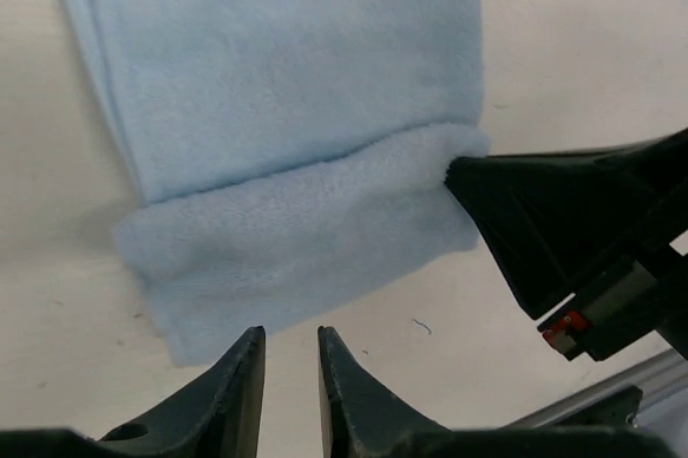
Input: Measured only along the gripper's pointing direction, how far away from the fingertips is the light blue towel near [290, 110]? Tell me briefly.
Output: Approx. 9.3 centimeters.
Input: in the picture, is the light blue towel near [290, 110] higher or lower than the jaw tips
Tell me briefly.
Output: The light blue towel near [290, 110] is higher in the picture.
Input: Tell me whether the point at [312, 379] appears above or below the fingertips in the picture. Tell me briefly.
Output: In the picture, the point at [312, 379] is below the fingertips.
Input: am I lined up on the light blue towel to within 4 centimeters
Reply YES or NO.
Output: YES
